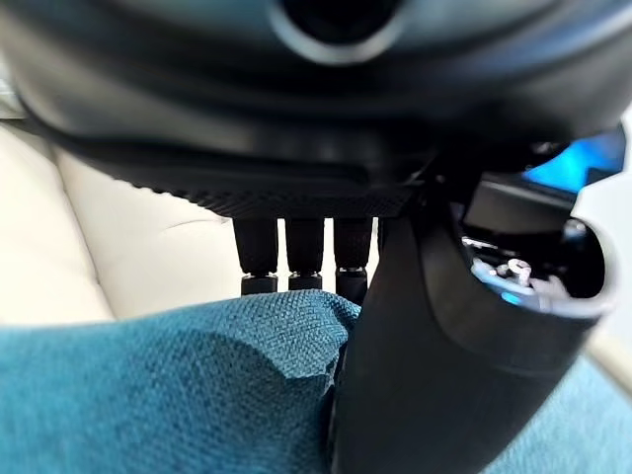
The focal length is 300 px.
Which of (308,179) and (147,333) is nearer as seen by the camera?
(308,179)

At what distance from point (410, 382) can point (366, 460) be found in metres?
0.026

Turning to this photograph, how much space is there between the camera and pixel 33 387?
0.067 meters

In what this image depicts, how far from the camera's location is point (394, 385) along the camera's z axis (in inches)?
2.69

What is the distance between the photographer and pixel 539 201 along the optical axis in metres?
0.057

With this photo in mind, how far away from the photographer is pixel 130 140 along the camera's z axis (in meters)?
0.053

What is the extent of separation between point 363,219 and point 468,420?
0.084 metres

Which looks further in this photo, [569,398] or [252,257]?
[252,257]

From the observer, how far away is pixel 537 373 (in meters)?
0.058

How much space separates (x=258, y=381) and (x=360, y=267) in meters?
0.083

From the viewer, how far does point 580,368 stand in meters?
0.116

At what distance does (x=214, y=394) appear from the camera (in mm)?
74

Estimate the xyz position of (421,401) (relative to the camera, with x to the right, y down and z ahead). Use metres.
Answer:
(0.020, 0.033, 0.065)

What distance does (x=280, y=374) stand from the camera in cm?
7.9

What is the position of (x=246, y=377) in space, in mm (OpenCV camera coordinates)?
(-22, 33, 77)

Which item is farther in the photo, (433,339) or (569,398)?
(569,398)

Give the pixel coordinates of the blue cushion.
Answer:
(177,386)

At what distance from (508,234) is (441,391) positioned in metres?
0.036
